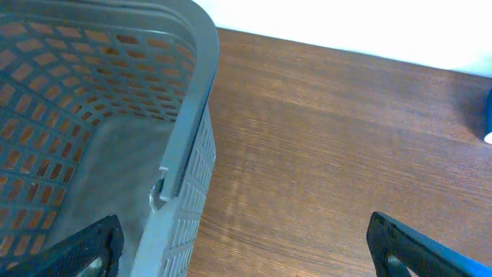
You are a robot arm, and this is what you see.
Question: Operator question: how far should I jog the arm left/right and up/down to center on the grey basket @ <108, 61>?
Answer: left by 17.7 centimeters / up by 2.1 centimeters

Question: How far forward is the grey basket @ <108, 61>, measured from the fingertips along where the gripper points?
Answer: 25.6 centimeters

